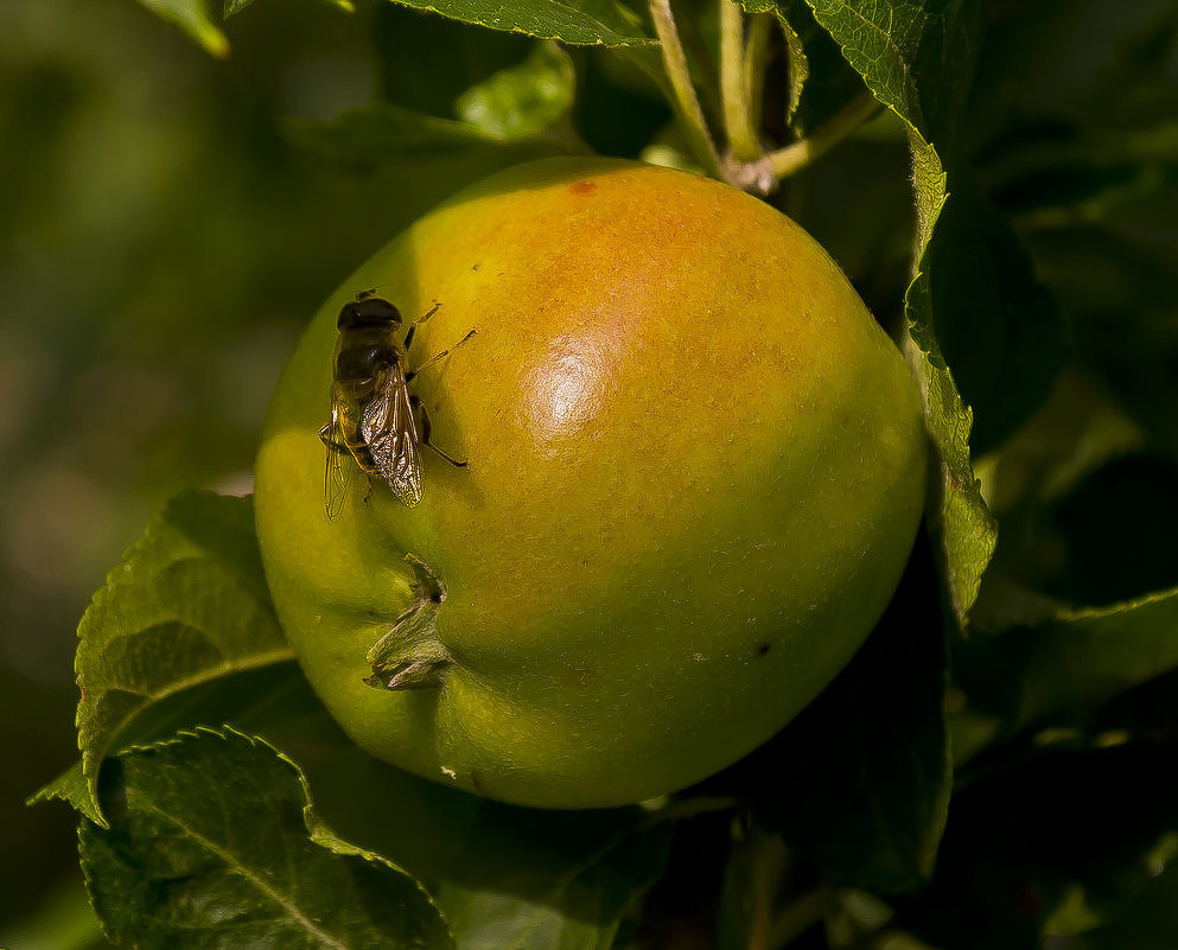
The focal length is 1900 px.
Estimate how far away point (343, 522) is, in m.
0.138
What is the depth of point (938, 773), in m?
0.151
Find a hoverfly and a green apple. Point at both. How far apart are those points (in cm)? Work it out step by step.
Hoverfly: at (376, 402), depth ~ 13.5 cm
Green apple: at (598, 491), depth ~ 12.7 cm
Offset in the image plane ~ 1.7 cm
Depth offset = 13.5 - 12.7 = 0.8 cm
Total distance = sqrt(offset in the image plane**2 + depth offset**2) = sqrt(1.7**2 + 0.8**2) = 1.9 cm
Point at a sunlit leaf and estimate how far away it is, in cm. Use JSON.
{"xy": [170, 623], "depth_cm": 15.1}
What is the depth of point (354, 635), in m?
0.141
